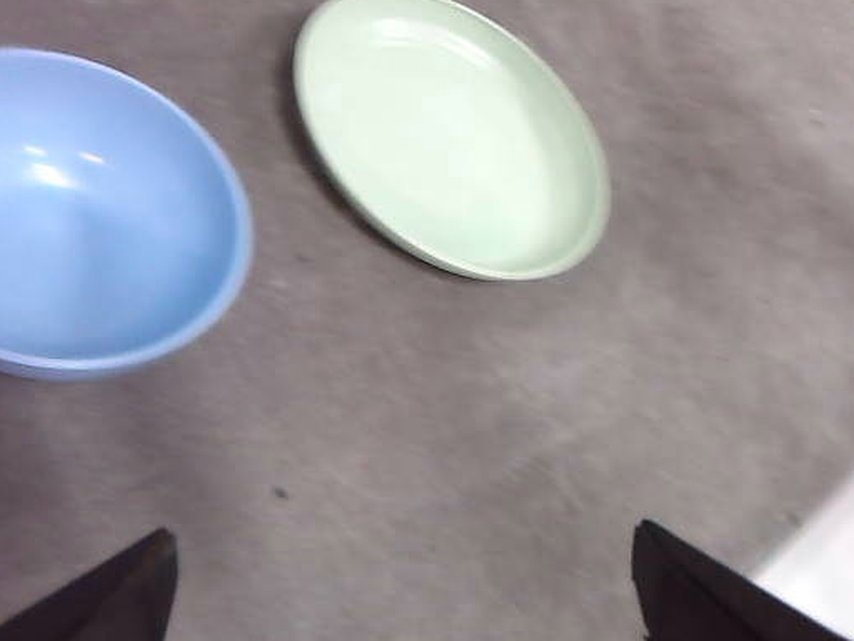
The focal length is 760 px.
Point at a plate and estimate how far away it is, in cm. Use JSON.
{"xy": [449, 126], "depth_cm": 46.4}
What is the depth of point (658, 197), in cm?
53.7
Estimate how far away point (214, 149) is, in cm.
33.2
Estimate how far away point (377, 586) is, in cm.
33.0
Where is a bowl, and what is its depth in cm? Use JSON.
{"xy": [42, 206], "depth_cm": 32.3}
